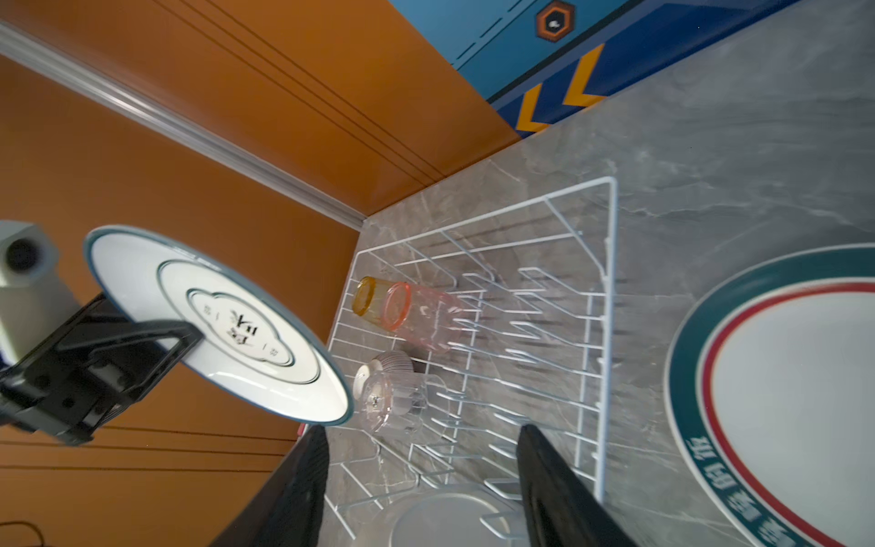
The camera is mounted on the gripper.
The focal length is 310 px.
Sliding the camera sideways to centre the plate seen at [259, 354], which way should it move, left or right? Left
To centre the plate seen at [259, 354] by extending the frame, which side should I extend, left or right? Left
